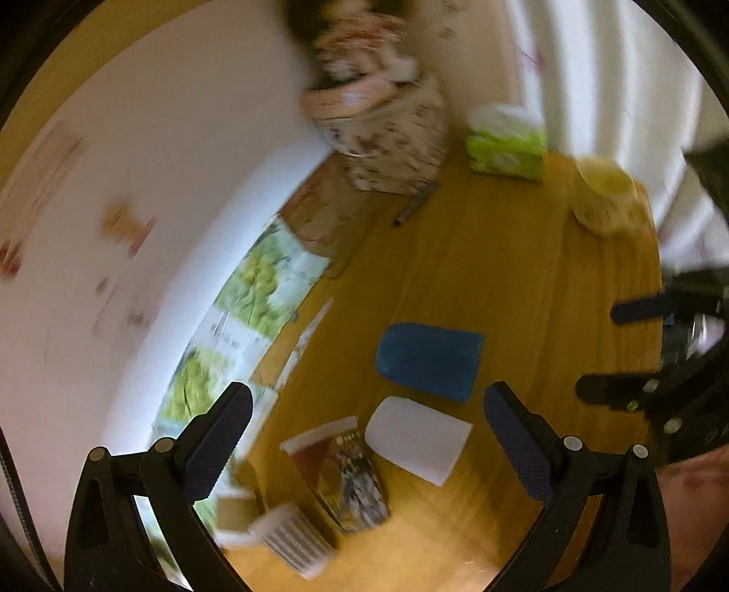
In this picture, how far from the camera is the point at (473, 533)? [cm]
20.9
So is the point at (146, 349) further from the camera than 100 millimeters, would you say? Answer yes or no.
yes
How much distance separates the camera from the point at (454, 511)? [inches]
9.1
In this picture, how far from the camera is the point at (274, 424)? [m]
0.353
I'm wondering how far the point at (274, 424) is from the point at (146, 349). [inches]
8.2
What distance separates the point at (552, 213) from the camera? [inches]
13.4
